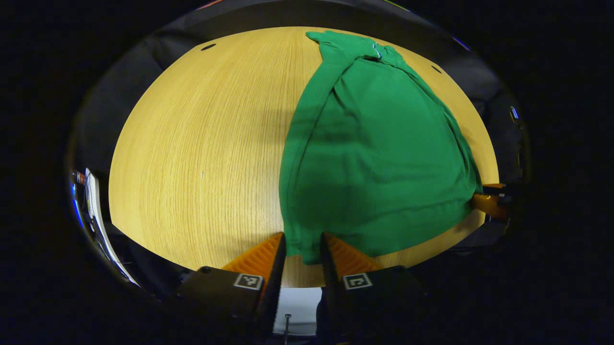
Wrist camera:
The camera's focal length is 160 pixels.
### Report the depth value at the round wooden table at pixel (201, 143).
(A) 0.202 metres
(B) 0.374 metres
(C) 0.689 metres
(A) 0.202 metres

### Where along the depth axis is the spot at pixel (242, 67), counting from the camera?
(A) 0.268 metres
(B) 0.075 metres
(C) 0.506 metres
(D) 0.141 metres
(A) 0.268 metres

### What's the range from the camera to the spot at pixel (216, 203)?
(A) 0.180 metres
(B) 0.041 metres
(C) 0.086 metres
(A) 0.180 metres

